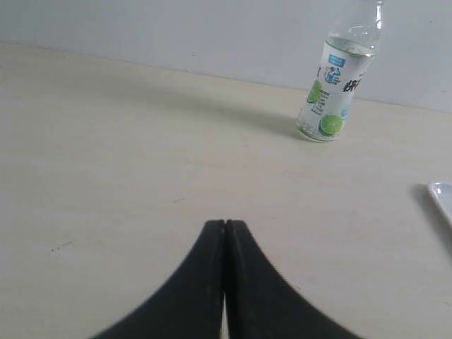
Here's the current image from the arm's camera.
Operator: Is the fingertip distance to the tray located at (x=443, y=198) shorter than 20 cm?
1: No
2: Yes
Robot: 1
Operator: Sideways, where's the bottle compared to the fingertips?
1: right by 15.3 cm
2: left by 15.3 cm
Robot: 1
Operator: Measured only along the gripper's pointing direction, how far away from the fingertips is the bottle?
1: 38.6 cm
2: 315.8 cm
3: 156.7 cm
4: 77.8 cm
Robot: 1
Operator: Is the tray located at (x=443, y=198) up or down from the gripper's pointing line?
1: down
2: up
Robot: 1
